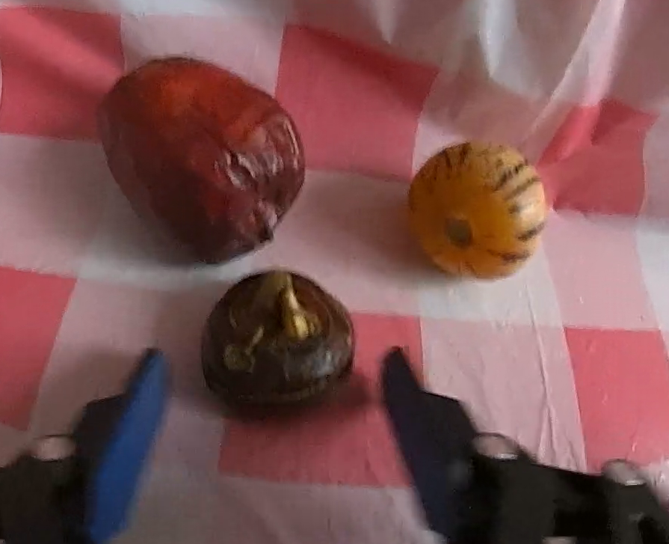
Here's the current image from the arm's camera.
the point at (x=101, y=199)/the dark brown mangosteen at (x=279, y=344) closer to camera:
dark brown mangosteen at (x=279, y=344)
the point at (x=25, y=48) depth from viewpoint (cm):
13
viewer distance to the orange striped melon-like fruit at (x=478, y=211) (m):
0.13
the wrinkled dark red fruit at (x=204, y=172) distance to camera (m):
0.12
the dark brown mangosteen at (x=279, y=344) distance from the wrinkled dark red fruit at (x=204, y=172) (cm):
5
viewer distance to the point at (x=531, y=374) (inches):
5
